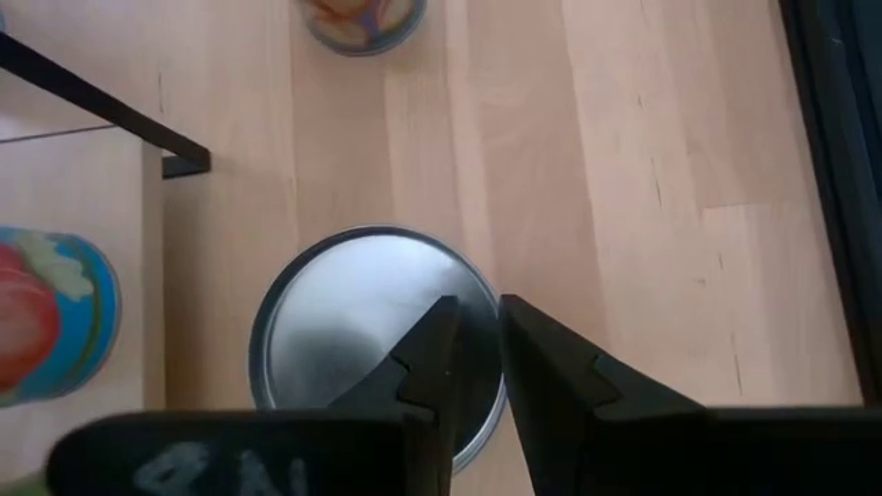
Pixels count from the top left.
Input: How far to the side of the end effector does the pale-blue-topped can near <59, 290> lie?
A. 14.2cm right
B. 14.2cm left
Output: B. 14.2cm left
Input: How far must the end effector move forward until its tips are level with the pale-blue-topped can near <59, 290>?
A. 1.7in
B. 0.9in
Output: A. 1.7in
